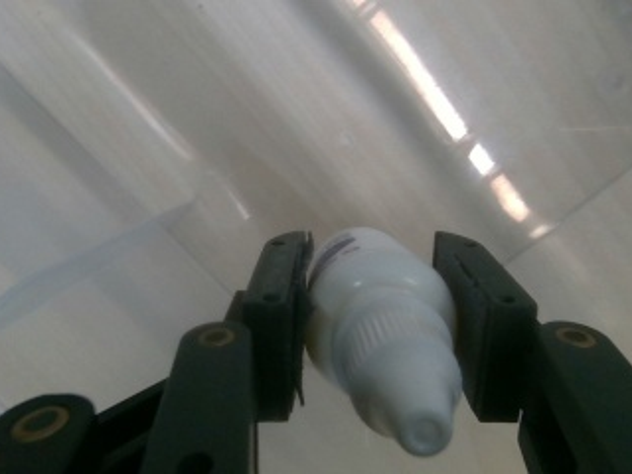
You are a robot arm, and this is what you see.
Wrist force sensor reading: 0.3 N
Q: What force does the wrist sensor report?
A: 0.3 N
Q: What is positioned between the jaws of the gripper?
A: A small white dropper bottle
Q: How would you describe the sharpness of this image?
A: Somewhat soft and grainy
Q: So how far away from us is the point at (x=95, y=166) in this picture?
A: About 15.4 cm
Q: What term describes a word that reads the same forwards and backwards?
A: A palindrome
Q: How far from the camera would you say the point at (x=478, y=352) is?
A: About 7.6 cm
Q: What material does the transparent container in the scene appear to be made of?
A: Clear plastic
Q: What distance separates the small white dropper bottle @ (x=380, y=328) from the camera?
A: About 7.3 cm
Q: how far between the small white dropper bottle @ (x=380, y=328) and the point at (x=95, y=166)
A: About 12.7 cm
